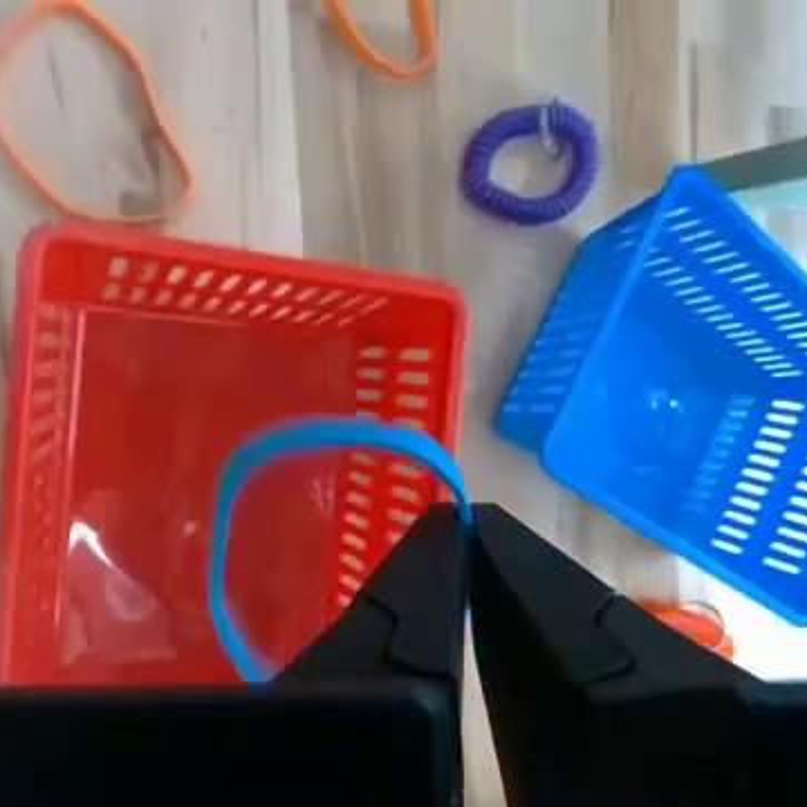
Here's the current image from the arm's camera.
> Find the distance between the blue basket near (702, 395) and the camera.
32.7 cm
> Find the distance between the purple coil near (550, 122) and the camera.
28.0 cm
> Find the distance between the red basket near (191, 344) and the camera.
22.9 cm
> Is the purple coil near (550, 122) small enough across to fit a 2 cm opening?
No
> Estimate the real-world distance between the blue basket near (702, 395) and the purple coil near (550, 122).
13.9 cm
